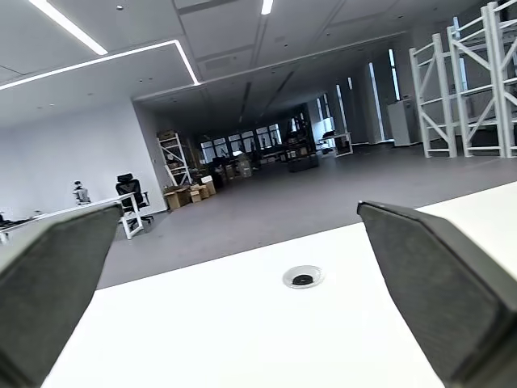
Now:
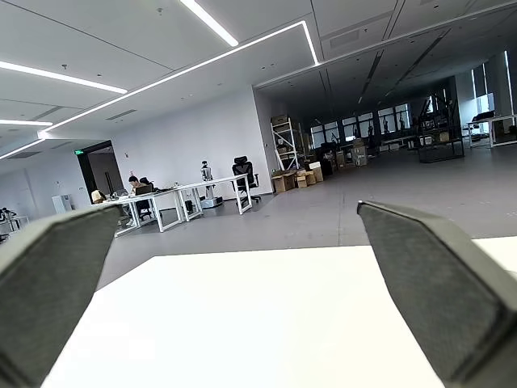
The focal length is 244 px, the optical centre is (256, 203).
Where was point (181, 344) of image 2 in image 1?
out of view
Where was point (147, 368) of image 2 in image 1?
out of view
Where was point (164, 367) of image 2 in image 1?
out of view
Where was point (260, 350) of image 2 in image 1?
out of view
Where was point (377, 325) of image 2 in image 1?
[197, 348]
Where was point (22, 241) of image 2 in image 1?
on the gripper
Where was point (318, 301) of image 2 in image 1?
[148, 334]
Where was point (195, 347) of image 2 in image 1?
out of view
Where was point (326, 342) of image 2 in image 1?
out of view
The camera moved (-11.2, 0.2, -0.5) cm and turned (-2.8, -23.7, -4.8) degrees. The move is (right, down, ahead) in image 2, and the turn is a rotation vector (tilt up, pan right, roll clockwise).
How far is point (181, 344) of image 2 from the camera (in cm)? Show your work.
In image 1: out of view, so can't triangulate
Estimated depth ≈ 34.6 cm
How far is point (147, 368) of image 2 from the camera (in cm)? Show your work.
In image 1: out of view, so can't triangulate
Estimated depth ≈ 31.3 cm
